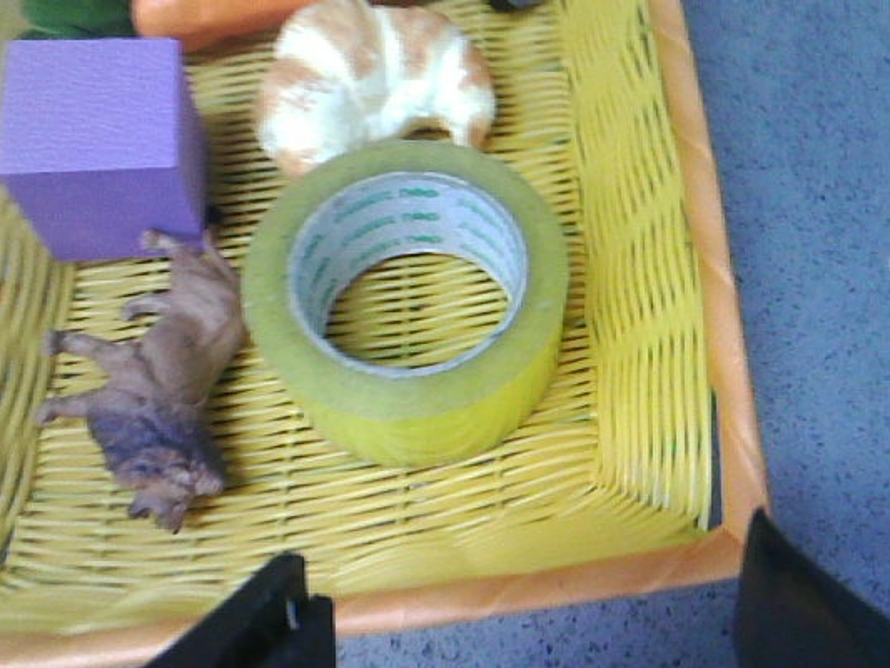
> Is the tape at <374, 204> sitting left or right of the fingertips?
Left, as far as I can tell.
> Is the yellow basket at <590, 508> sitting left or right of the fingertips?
Right, as far as I can tell.
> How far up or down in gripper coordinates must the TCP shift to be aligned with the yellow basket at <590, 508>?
Move the gripper 7.0 cm down.
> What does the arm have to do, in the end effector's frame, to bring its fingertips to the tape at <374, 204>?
Move 5.6 cm left, 2.5 cm up and 21.5 cm forward.
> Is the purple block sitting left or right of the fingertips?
Left, as far as I can tell.
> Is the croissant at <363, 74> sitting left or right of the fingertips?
Left, as far as I can tell.
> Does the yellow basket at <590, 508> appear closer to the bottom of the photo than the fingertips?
No.
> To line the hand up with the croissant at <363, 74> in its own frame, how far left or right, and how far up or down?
It's 6.6 cm left and 7.0 cm up.
